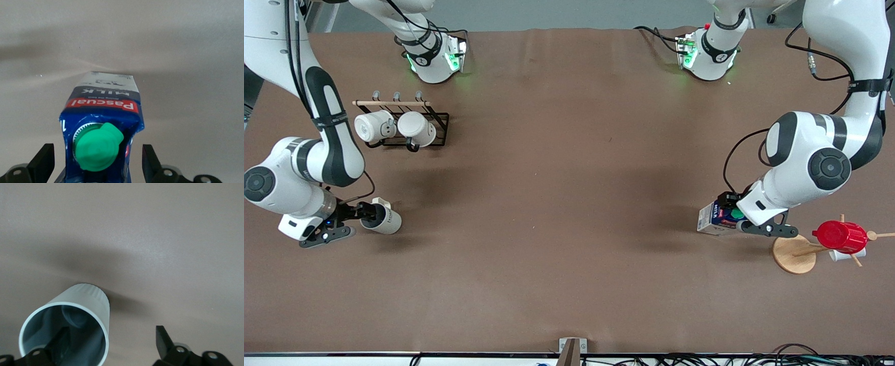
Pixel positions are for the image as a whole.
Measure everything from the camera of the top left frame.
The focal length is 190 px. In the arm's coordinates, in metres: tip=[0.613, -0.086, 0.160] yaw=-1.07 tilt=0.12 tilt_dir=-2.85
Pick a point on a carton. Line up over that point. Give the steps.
Carton: pixel (104, 115)
Spot straight below the gripper: (97, 158)
Error right in the picture ~ 0.008 m
Error up in the picture ~ 0.050 m
Picture right, in the arm's axes = (cos(yaw), sin(yaw)) = (cos(-1.07), sin(-1.07)) = (0.480, -0.877)
Picture up, in the arm's axes = (-sin(yaw), cos(yaw)) = (0.877, 0.480)
Move = error right * picture right + error up * picture up = 0.008 * (0.480, -0.877) + 0.050 * (0.877, 0.480) = (0.048, 0.017) m
Target = tip + move = (0.613, -0.086) + (0.048, 0.017) = (0.661, -0.069) m
Distance to move = sqrt(0.048**2 + 0.017**2) = 0.051 m
Lined up already (within 0.02 m)? 0.051 >= 0.02, so no
